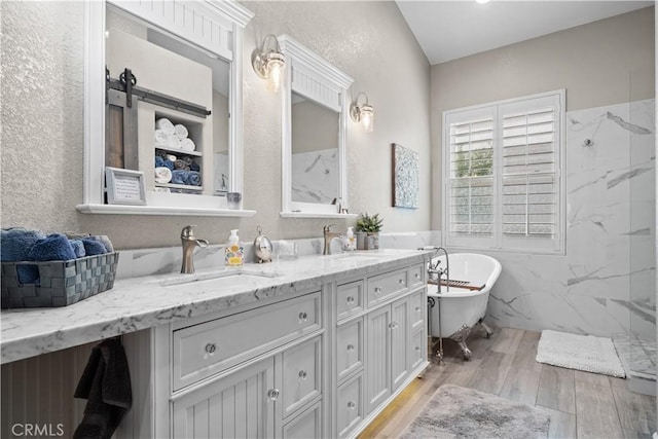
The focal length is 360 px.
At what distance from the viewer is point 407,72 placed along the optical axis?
3.77 meters

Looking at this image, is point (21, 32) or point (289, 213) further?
point (289, 213)

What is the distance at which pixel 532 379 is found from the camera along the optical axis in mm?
2541

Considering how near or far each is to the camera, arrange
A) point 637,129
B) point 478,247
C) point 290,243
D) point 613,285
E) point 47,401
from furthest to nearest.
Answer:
point 478,247
point 613,285
point 637,129
point 290,243
point 47,401

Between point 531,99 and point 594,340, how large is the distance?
95.4 inches

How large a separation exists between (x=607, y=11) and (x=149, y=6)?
13.0 feet

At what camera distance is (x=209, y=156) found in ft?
5.59

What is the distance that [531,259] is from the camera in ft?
12.1

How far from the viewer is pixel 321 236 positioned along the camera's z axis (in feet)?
8.20

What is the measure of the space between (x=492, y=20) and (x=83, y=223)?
13.1 ft

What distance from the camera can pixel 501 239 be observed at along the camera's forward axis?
3850 millimetres

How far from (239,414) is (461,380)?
6.24ft

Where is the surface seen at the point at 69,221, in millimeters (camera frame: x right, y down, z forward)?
(-888, 7, 1223)

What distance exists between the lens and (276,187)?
2.12m

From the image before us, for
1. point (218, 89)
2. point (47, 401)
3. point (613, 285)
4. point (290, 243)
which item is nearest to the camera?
point (47, 401)

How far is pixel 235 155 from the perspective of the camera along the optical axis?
5.97 feet

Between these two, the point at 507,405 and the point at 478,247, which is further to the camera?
the point at 478,247

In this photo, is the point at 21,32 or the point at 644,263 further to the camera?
the point at 644,263

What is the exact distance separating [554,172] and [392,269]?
250 centimetres

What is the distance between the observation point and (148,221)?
1.47m

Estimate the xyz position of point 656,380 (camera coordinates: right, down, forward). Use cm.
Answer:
(189, 93, 207)

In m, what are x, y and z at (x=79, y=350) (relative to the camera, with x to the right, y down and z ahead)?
(-0.77, 0.40, 1.10)

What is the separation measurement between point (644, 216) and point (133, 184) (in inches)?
126
